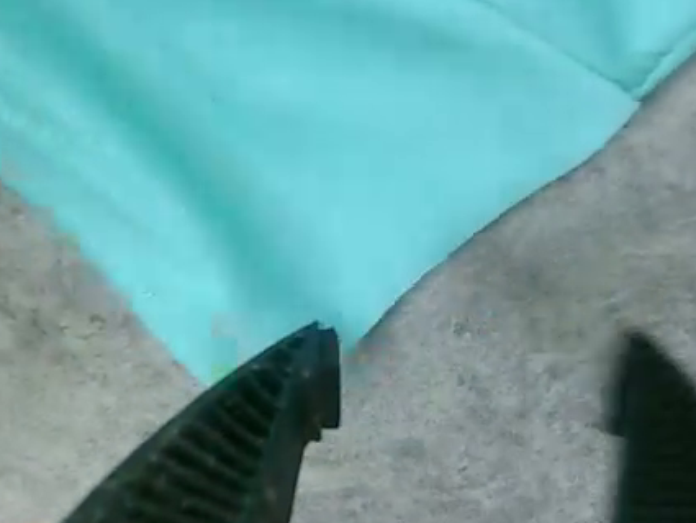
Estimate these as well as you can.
### Report the point-to-point distance between the surface at <654, 310> and the teal shirt located at <280, 48>.
A. 19 cm
B. 9 cm
B

### what is distance of the surface at <108, 300> to the camera
A. 72 cm
B. 35 cm
C. 17 cm
C

### Which is the far one, the surface at <25, 481> or the teal shirt located at <280, 48>?
A. the surface at <25, 481>
B. the teal shirt located at <280, 48>
A

### What's the camera's distance to the surface at <100, 502>?
A. 14 cm
B. 9 cm
C. 21 cm
B

